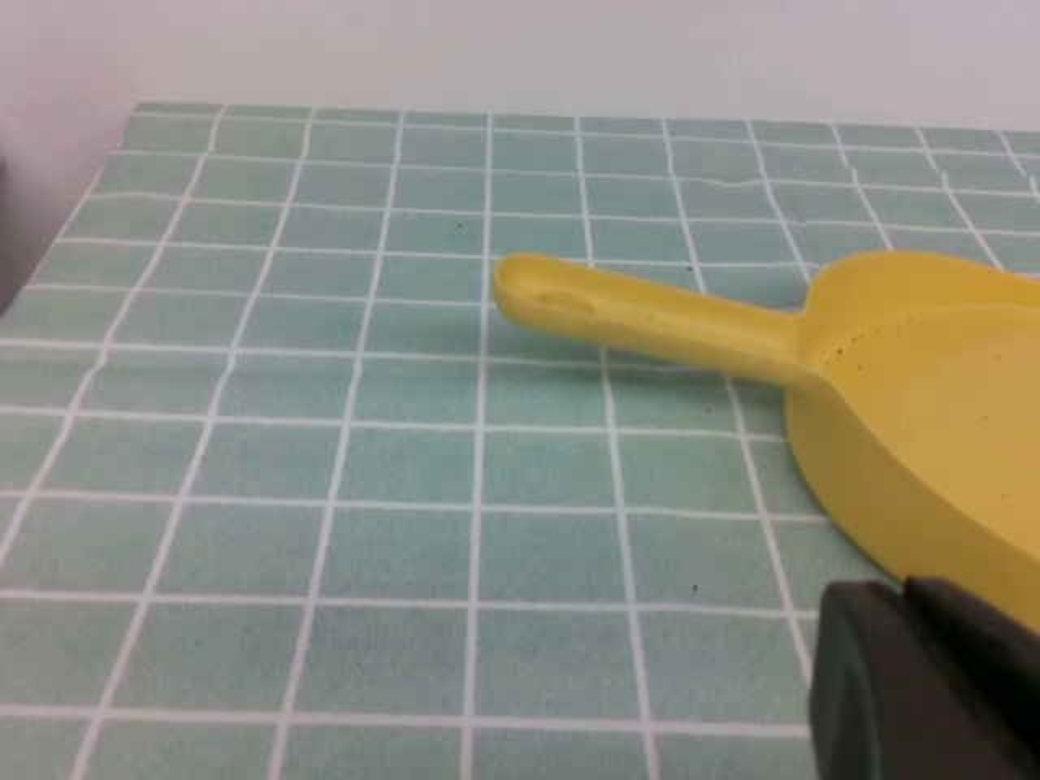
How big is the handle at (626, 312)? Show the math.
Physical size: about 10.6 cm
Endpoints: (494, 281), (796, 353)
Apparent size = sqrt((796 - 494)^2 + (353 - 281)^2) = 310 px
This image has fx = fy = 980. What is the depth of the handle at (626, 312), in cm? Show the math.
Depth = focal length * physical size / apparent size = 980 * 10.6 / 310 = 33.5 cm
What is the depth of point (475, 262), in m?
0.48
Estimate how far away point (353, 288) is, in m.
0.46
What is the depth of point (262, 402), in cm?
39.6
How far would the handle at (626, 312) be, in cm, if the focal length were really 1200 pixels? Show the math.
Depth = focal length * physical size / apparent size = 1200 * 10.6 / 310 = 41.0 cm
